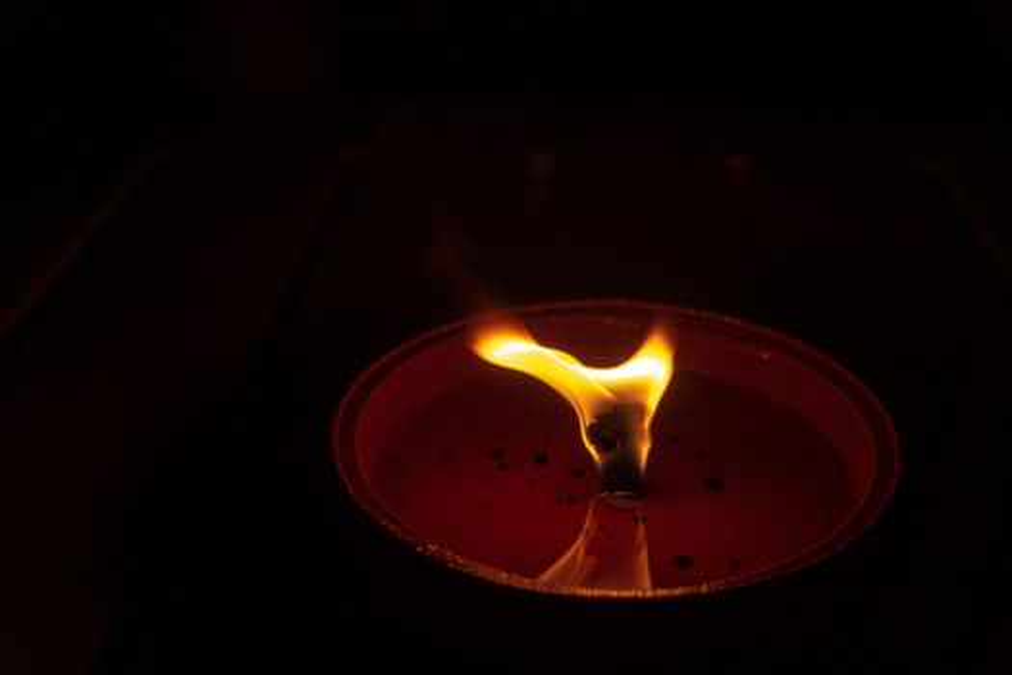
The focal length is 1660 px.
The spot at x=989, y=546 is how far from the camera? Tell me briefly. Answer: The camera is separated from the spot at x=989, y=546 by 36.1 centimetres.
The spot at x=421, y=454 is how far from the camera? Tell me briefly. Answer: The camera is separated from the spot at x=421, y=454 by 39.2 centimetres.
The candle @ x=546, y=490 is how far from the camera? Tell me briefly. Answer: The camera is separated from the candle @ x=546, y=490 by 37.8 centimetres.
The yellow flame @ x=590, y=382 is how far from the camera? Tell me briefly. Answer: The camera is separated from the yellow flame @ x=590, y=382 by 37.8 centimetres.
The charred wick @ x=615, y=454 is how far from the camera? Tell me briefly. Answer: The camera is separated from the charred wick @ x=615, y=454 by 36.3 centimetres.
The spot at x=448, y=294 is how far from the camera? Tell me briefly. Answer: The camera is separated from the spot at x=448, y=294 by 48.0 centimetres.
